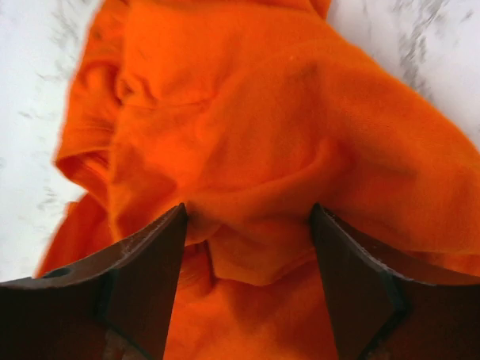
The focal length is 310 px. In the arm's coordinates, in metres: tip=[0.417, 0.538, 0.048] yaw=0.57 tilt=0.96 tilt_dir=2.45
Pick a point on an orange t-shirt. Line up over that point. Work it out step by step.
Orange t-shirt: at (219, 100)
Where the gripper would land: (248, 213)
Error right in the picture ≈ -0.009 m
Error up in the picture ≈ 0.053 m
Picture right, in the arm's axes = (cos(yaw), sin(yaw)) = (cos(0.57), sin(0.57)) = (0.842, 0.540)
Picture up, in the arm's axes = (-sin(yaw), cos(yaw)) = (-0.540, 0.842)
Move = error right · picture right + error up · picture up = -0.009 · (0.842, 0.540) + 0.053 · (-0.540, 0.842) = (-0.036, 0.040) m
New position = tip + move = (0.417, 0.538) + (-0.036, 0.040) = (0.381, 0.578) m
Length of the move = √((-0.036)² + 0.040²) = 0.054 m
Lined up before moving (within 0.02 m)? 0.054 ≥ 0.02, so no
